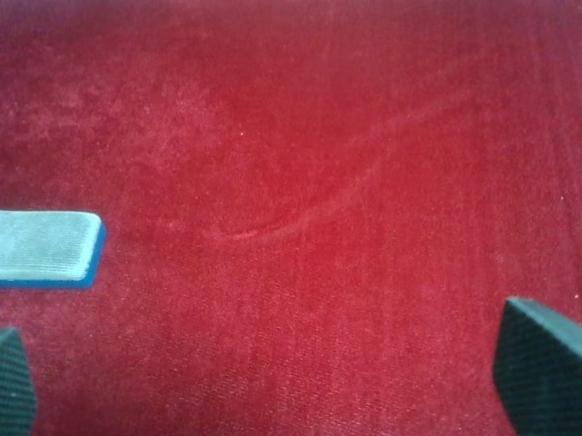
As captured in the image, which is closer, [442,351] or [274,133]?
[442,351]

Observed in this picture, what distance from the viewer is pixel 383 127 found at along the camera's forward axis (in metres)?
0.477

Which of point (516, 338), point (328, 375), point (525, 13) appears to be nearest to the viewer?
point (516, 338)

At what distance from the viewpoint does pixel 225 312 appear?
39.1 cm

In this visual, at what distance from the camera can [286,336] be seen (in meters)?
0.378

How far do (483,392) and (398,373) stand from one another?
0.172ft

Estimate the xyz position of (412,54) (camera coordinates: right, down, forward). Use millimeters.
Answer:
(108, -163, 523)

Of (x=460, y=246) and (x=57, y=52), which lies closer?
(x=460, y=246)

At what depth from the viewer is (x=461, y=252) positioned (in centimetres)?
40.6

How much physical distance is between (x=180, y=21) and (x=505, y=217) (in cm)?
37.1

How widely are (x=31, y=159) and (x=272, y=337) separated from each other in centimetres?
26.8

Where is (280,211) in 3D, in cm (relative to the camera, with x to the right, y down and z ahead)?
(-1.3, -1.4, 43.5)

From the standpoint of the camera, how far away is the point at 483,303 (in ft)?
1.259

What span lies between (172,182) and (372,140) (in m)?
0.170

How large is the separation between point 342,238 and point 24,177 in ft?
0.889

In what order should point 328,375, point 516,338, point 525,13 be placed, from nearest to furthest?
point 516,338 < point 328,375 < point 525,13

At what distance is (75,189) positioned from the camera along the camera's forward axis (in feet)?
1.507

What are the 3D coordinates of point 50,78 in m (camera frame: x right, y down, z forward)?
(-0.233, -0.143, 0.534)

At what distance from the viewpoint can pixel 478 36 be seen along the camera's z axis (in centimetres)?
53.0

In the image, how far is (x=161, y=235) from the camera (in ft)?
1.408

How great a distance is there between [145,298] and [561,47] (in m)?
0.428

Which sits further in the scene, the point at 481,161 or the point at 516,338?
the point at 481,161

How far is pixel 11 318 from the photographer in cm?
39.9
